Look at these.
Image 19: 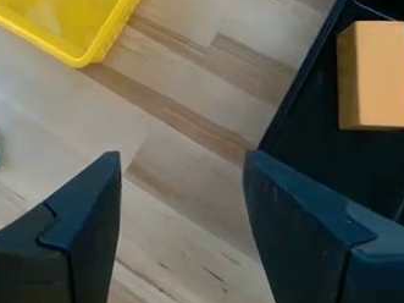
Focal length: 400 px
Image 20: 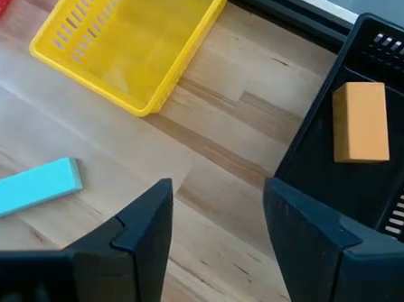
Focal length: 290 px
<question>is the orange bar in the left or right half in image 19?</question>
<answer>Right</answer>
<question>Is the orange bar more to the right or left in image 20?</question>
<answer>Right</answer>
